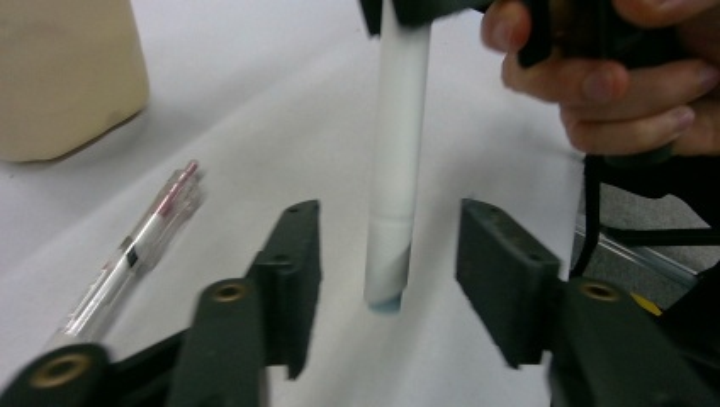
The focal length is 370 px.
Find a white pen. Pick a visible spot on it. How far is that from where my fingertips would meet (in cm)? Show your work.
Where the fingertips would meet: at (391, 228), depth ~ 11.4 cm
White pen: at (175, 202), depth ~ 18.1 cm
Forward = object depth - fingertip depth = 18.1 - 11.4 = 6.7 cm
Right of the fingertips ~ -10.1 cm
Down from the fingertips ~ -0.8 cm
Total distance = sqrt(forward**2 + right**2 + down**2) = sqrt(6.7**2 + (-10.1)**2 + (-0.8)**2) = 12.1 cm
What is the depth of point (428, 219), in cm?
21.8
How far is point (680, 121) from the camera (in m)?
0.162
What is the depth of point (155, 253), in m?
0.169
